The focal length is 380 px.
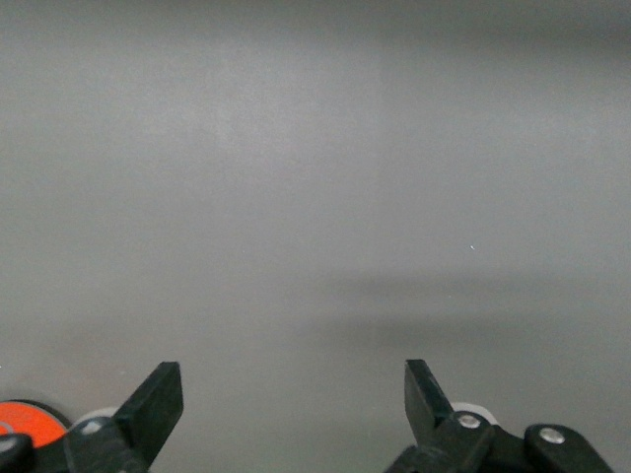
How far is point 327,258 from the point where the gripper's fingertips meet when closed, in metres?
0.39

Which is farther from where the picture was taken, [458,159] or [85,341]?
[85,341]

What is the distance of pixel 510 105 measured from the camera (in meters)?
0.52

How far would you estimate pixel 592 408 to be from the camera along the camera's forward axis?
0.58m

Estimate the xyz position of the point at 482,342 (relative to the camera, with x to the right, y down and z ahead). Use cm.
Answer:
(24.5, 15.2, 56.8)

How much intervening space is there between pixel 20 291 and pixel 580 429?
2.877 ft

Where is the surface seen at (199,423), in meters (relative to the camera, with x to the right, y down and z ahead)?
(-0.186, 0.285, 0.593)

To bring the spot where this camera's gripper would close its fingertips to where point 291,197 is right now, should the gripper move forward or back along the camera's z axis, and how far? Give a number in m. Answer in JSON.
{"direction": "forward", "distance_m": 0.372}

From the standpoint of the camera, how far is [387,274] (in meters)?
0.55

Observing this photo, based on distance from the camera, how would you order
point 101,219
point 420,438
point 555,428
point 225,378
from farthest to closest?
point 225,378 → point 101,219 → point 420,438 → point 555,428

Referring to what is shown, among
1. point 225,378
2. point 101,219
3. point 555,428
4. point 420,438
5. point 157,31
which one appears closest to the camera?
point 555,428

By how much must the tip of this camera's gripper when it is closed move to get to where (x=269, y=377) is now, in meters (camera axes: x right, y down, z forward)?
(-0.064, 0.146, 0.415)

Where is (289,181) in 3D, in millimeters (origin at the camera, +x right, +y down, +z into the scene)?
(-41, -82, 533)

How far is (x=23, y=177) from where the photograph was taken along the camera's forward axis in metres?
0.54

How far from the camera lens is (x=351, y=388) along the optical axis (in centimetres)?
58.1

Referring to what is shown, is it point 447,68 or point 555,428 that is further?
point 447,68

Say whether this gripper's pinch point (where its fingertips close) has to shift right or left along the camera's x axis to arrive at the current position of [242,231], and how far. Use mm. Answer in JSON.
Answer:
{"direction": "left", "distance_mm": 99}

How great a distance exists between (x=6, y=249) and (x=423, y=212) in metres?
0.60

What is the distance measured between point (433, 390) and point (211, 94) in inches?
19.63

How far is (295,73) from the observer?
0.51 m

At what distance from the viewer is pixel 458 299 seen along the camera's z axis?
0.56 metres

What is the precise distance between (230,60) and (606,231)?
57.8cm

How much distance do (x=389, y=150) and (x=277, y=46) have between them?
0.20 m

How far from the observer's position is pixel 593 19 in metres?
0.50

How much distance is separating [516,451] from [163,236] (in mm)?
529

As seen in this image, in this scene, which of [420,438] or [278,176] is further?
[278,176]

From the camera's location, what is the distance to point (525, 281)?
55.3 centimetres
